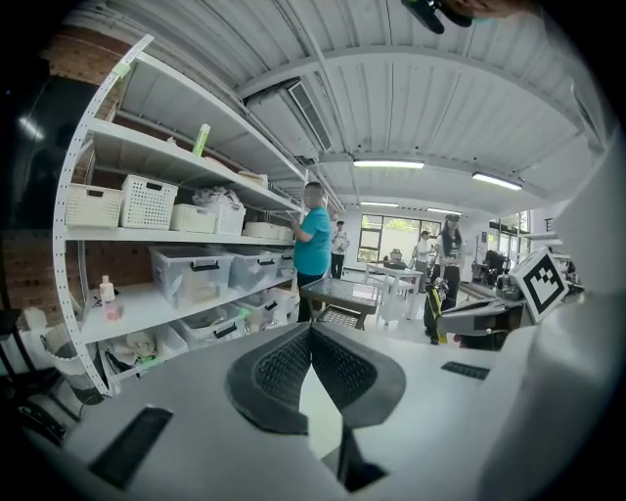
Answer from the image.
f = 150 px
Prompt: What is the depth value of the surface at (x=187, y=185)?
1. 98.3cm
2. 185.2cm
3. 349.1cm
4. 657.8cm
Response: 1

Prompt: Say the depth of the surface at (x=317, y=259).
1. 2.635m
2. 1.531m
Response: 2

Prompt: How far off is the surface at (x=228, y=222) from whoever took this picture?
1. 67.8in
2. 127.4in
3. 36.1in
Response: 3

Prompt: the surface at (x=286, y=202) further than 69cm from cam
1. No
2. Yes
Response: 2

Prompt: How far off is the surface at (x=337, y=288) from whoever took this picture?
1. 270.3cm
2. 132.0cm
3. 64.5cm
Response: 2

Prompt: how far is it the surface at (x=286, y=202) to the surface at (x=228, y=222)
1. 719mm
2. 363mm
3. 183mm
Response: 1

